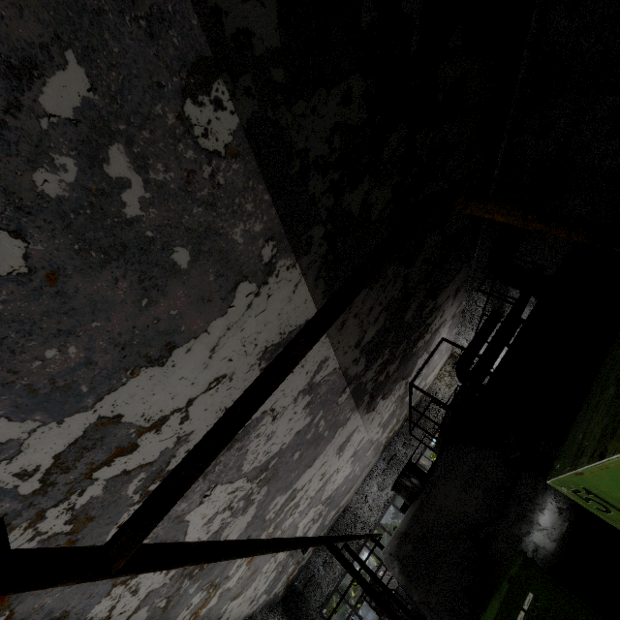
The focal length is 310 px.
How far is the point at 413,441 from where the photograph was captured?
19.8m

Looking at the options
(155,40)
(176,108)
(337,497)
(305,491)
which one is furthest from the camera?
(337,497)

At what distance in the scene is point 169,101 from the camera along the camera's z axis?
9.47ft

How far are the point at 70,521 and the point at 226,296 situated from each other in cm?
368

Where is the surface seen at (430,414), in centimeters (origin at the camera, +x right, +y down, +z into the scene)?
(796, 688, 2047)

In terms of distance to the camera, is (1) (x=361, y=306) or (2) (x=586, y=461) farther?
(1) (x=361, y=306)

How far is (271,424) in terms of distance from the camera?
23.5ft

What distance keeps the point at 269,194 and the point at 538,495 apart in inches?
224

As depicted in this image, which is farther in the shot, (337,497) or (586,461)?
(337,497)

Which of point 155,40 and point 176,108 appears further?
point 176,108

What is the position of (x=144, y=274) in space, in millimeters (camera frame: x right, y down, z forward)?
(-1835, -393, 3443)

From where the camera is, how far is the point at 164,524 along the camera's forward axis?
19.1 feet

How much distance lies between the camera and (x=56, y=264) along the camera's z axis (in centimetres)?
281

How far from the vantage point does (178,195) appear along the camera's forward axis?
333 cm

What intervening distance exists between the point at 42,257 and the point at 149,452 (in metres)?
3.31

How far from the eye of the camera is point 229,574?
9.45m

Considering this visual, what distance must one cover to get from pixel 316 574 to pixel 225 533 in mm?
13196

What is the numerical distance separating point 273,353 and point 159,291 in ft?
8.99

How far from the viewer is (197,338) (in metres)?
4.40

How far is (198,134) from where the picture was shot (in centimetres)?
320

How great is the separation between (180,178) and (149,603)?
8708mm

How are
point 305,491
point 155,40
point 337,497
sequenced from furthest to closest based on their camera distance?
point 337,497
point 305,491
point 155,40

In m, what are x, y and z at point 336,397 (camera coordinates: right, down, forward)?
(0.81, 2.67, 9.45)
